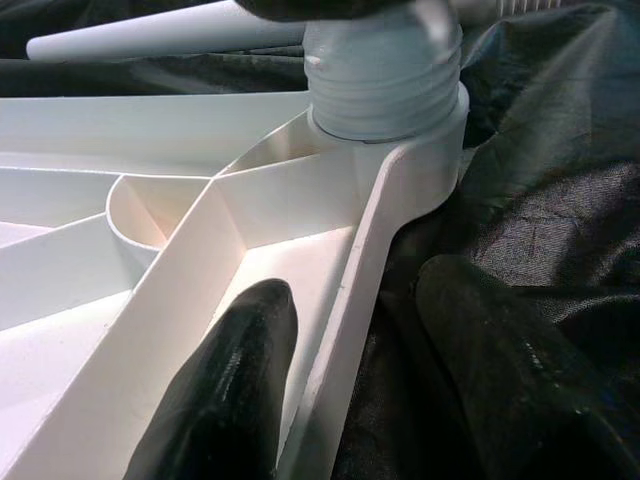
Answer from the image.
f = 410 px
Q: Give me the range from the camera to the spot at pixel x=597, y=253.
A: The spot at pixel x=597, y=253 sits about 0.113 m away.
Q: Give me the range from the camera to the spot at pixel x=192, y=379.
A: The spot at pixel x=192, y=379 sits about 0.063 m away.
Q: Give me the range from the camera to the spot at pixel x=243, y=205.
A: The spot at pixel x=243, y=205 sits about 0.156 m away.
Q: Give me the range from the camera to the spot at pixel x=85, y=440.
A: The spot at pixel x=85, y=440 sits about 0.093 m away.
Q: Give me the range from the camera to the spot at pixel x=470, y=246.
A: The spot at pixel x=470, y=246 sits about 0.130 m away.
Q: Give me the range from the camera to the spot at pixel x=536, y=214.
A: The spot at pixel x=536, y=214 sits about 0.129 m away.
